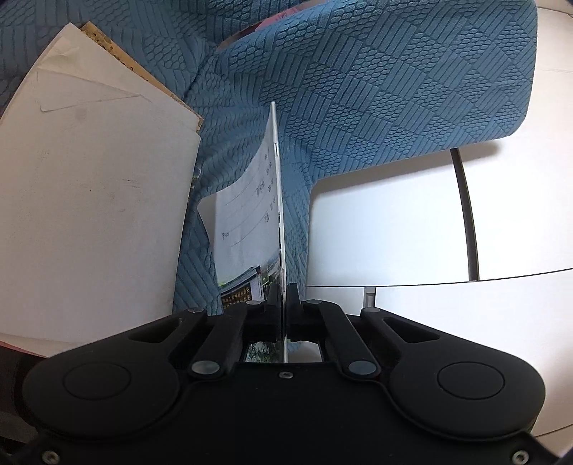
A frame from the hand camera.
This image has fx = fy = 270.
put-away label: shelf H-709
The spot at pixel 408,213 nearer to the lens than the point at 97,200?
nope
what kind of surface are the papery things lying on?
a blue quilted fabric cover
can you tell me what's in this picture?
a black gripper is pointed at an open book or magazine on a blue quilted cover, with a big off-white flat item to the left and white panels to the right.
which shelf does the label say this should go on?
it should go on shelf H-709.
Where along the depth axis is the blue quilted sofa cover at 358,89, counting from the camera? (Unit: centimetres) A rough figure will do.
39
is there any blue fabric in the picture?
yes, there is
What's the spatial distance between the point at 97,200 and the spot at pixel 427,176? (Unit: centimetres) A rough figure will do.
66
